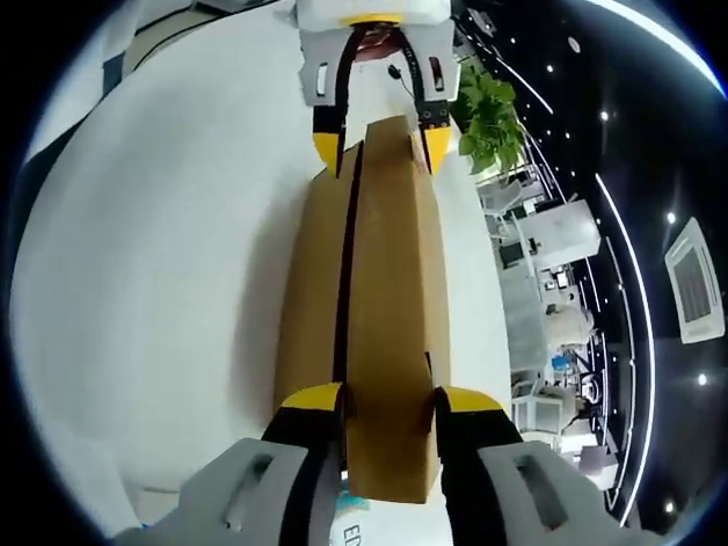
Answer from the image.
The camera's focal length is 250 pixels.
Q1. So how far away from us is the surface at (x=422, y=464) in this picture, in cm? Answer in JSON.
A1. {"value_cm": 8.8}

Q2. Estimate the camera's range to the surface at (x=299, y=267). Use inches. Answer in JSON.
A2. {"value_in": 8.9}

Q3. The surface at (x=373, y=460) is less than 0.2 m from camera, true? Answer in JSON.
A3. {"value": true}

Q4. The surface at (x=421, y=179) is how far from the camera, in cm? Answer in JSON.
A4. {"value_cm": 17.3}

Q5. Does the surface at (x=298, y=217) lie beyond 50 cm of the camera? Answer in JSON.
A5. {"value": false}

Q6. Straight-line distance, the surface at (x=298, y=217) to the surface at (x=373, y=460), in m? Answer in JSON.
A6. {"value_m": 0.243}

